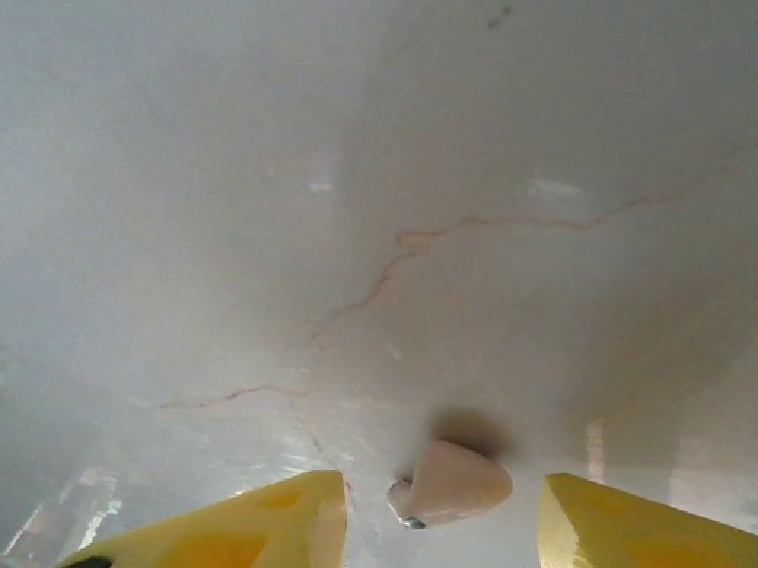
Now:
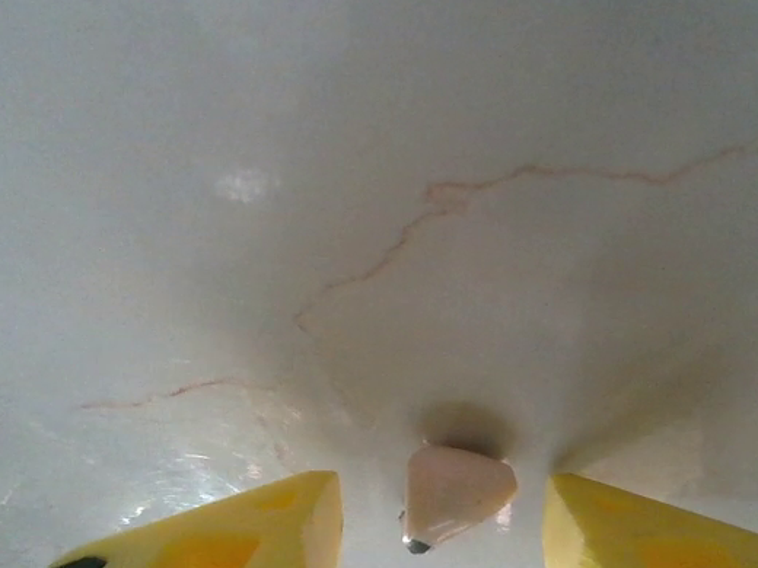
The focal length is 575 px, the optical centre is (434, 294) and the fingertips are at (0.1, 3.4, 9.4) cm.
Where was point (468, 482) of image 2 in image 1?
[468, 475]
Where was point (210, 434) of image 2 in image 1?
[262, 431]
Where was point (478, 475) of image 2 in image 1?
[473, 468]
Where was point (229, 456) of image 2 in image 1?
[279, 450]
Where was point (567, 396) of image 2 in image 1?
[551, 401]
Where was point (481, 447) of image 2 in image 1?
[484, 444]
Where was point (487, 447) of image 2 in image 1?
[489, 444]
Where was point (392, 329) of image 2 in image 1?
[391, 347]
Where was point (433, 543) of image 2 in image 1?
[436, 525]
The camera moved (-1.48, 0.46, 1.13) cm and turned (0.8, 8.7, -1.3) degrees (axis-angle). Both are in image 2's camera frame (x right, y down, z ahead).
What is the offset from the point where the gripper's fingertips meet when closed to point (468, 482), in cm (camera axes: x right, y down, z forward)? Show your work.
In image 1: (468, 475)
Lens distortion: small
Corrected for the turn = (468, 475) rotated by (-0.8, -8.7, 1.3) degrees = (376, 484)
Disparity in x = 376 − 468 = -92 px
Pixels from centre = 376 − 434 = -58 px
Depth = (focal length × move right − pixels from centre × move ahead) / disparity = (575 × (-1.48) − (-58) × 1.13) / (-92) = (-851 − (-65.54)) / (-92) = -785.46 / (-92) = 8.5 cm
Right of the camera = (x − centre x) × depth / focal length = (468 − 434) × 8.5 / 575 = 0.5 cm
Down from the camera = (y − centre y) × depth / focal length = (482 − 294) × 8.5 / 575 = 2.8 cm
From the fingertips = (right, down, depth) − fingertips = (0.5, 2.8, 8.5) − (0.1, 3.4, 9.4) = (0.4, -0.6, -0.9) cm
Between the fingers? yes
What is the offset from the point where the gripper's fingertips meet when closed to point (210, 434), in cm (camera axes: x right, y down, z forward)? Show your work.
In image 1: (262, 431)
Lens distortion: small
Corrected for the turn = (262, 431) rotated by (-0.8, -8.7, 1.3) degrees = (157, 443)
Disparity in x = 157 − 210 = -53 px
Pixels from centre = 157 − 434 = -277 px
Depth = (focal length × move right − pixels from centre × move ahead) / disparity = (575 × (-1.48) − (-277) × 1.13) / (-53) = (-851 − (-313.01)) / (-53) = -537.99 / (-53) = 10.2 cm
Right of the camera = (x − centre x) × depth / focal length = (210 − 434) × 10.2 / 575 = -4.0 cm
Down from the camera = (y − centre y) × depth / focal length = (434 − 294) × 10.2 / 575 = 2.5 cm
From the fingertips = (right, down, depth) − fingertips = (-4.0, 2.5, 10.2) − (0.1, 3.4, 9.4) = (-4.1, -0.9, 0.8) cm
Between the fingers? maybe
